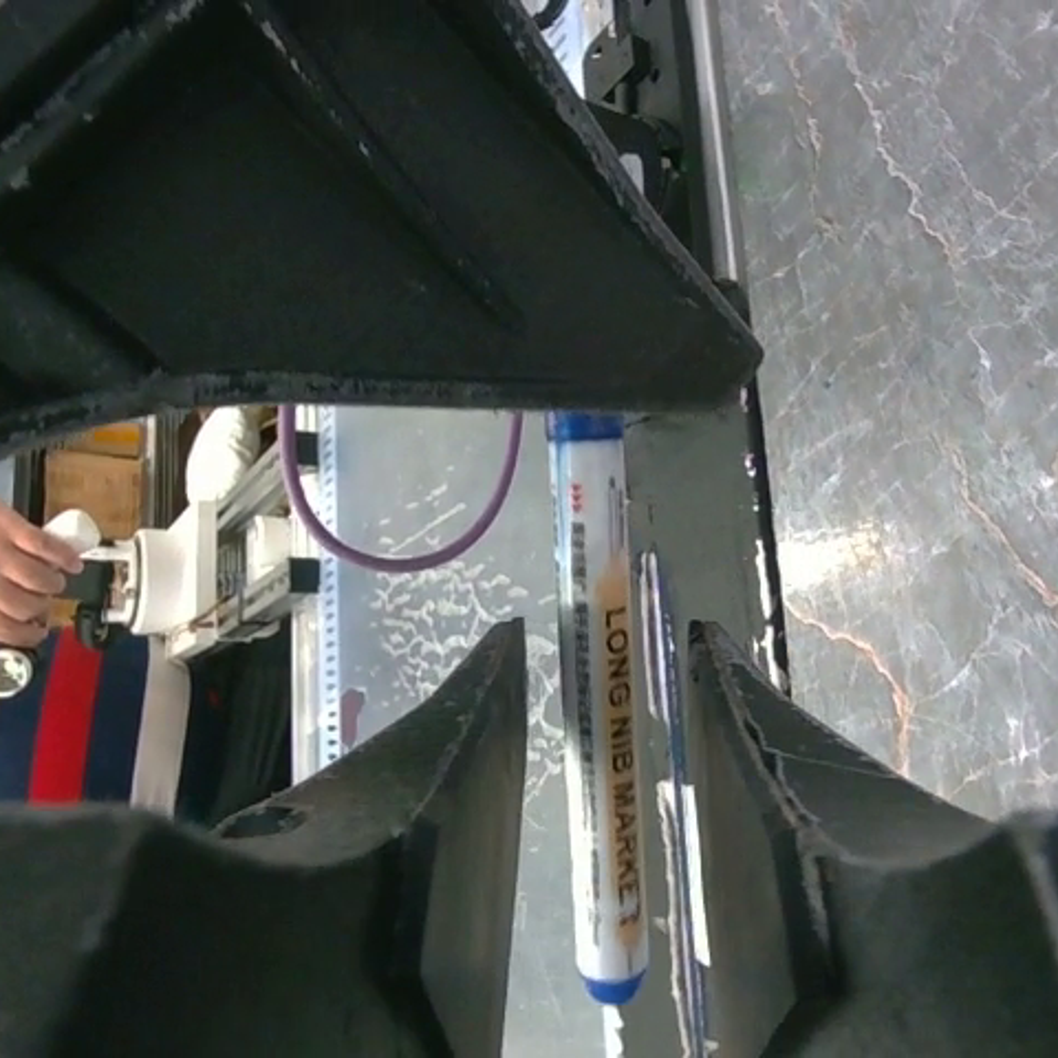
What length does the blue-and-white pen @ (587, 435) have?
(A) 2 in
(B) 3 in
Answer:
B
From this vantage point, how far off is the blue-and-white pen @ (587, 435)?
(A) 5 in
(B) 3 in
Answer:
A
